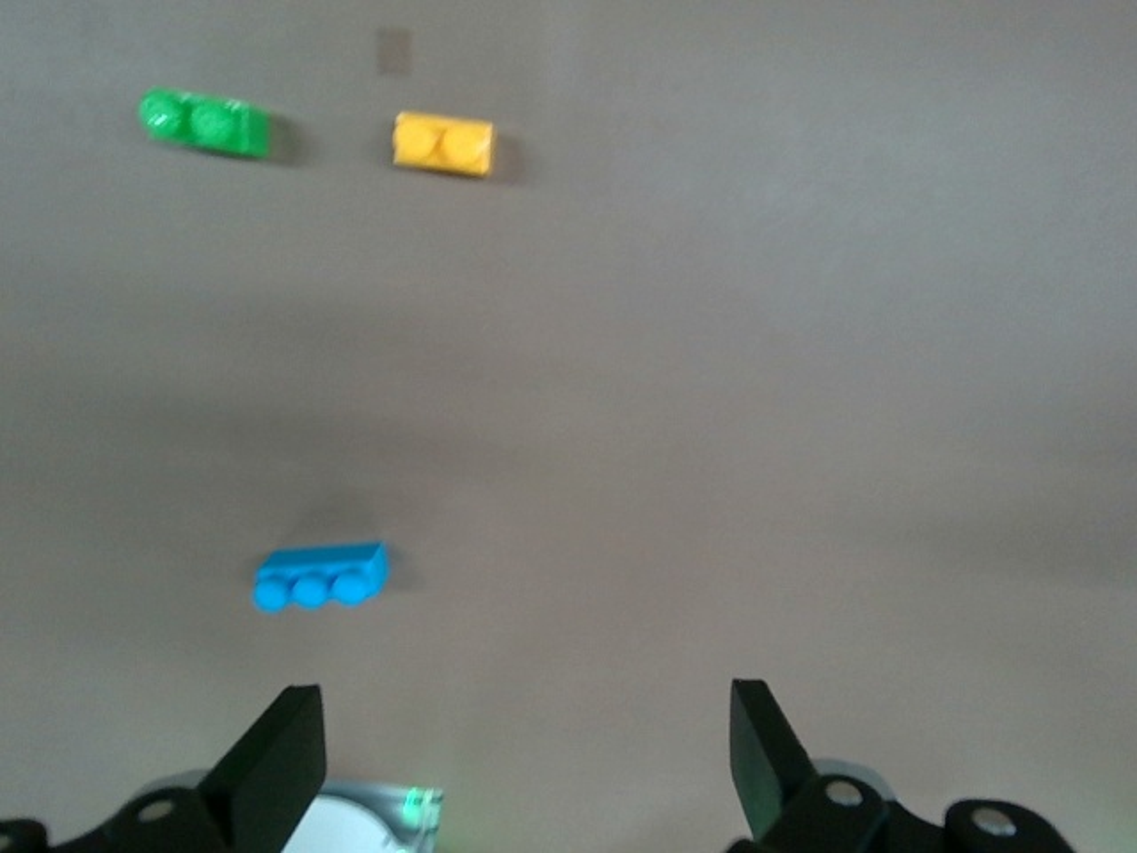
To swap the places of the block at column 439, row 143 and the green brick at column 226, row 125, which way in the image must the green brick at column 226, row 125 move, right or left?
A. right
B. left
A. right

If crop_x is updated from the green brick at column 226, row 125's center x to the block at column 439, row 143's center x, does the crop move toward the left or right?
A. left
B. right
B. right

